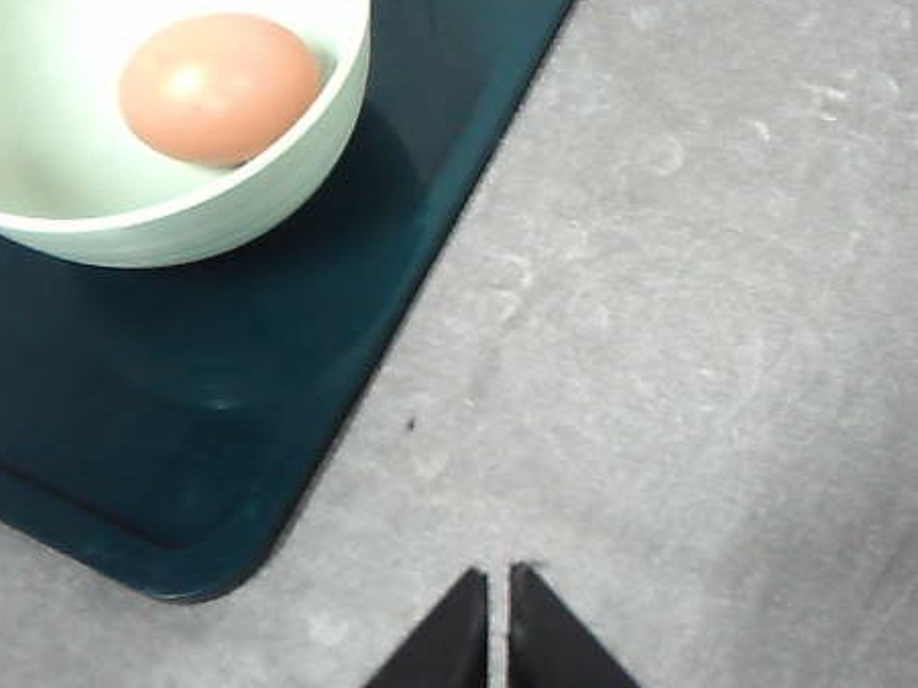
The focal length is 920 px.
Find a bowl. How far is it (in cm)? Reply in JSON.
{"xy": [15, 31], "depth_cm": 26.6}
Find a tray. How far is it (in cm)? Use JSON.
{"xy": [141, 418], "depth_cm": 26.5}
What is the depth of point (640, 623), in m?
0.236
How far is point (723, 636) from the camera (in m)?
0.233
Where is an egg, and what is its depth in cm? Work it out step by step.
Position in the image: (218, 84)
Edge pixels: (155, 147), (278, 23)
Apparent size = sqrt((278 - 155)^2 + (147 - 23)^2) = 175 px
True size ≈ 5.1 cm
Depth = focal length * true size / apparent size = 920 * 5.1 / 175 = 26.8 cm
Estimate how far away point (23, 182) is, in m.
0.258
